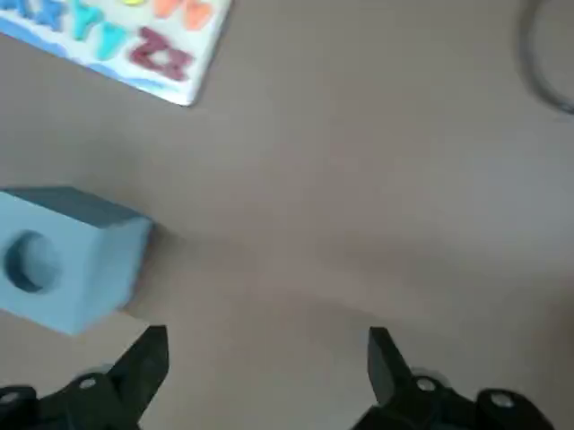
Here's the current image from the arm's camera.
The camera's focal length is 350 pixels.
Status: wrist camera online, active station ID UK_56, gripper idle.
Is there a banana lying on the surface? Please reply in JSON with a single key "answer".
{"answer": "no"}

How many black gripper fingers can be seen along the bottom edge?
Two gripper fingers

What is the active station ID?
The active station ID is UK_56.

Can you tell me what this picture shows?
A robot gripper's two black fingers are above a plain brownish-grey surface with a light blue block that has a round hole, part of a white board with colourful letters, and part of a dark curved object.

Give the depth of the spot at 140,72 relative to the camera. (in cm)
31.3cm

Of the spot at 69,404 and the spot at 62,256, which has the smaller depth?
The spot at 69,404

